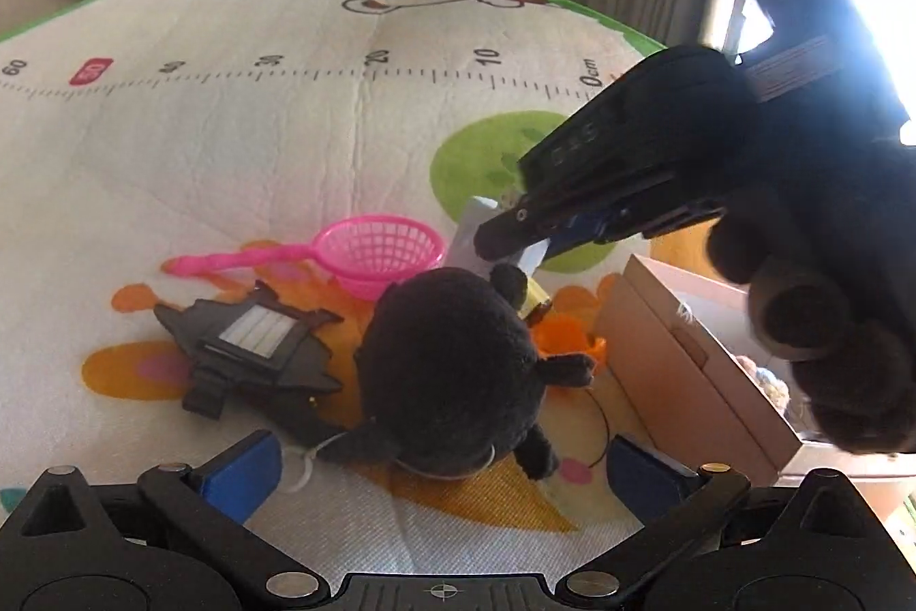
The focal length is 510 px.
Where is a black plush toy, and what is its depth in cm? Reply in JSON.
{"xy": [451, 367], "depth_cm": 17.4}
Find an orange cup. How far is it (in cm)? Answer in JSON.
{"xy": [567, 337], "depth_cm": 28.3}
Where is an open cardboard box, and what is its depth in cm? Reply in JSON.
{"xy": [699, 367], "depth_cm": 24.3}
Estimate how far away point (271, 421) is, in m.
0.191
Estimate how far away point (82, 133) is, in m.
0.337
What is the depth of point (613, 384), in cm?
31.0
